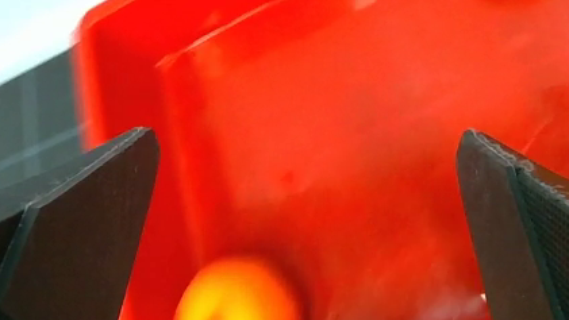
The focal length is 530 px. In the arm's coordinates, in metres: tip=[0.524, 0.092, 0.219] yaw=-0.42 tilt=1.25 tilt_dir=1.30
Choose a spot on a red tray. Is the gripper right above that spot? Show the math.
Red tray: pixel (310, 60)
Spot straight below the gripper: (438, 215)
Error right in the picture ≈ -0.082 m
Error up in the picture ≈ 0.111 m
Picture right, in the arm's axes = (cos(yaw), sin(yaw)) = (cos(-0.42), sin(-0.42)) = (0.913, -0.408)
Picture up, in the arm's axes = (-sin(yaw), cos(yaw)) = (0.408, 0.913)
Move = error right × picture right + error up × picture up = -0.082 × (0.913, -0.408) + 0.111 × (0.408, 0.913) = (-0.030, 0.135) m
Target = tip + move = (0.524, 0.092) + (-0.030, 0.135) = (0.494, 0.227) m
Distance to move = √((-0.030)² + 0.135²) = 0.138 m
Lined up (within 0.02 m)? 0.138 ≥ 0.02, so no
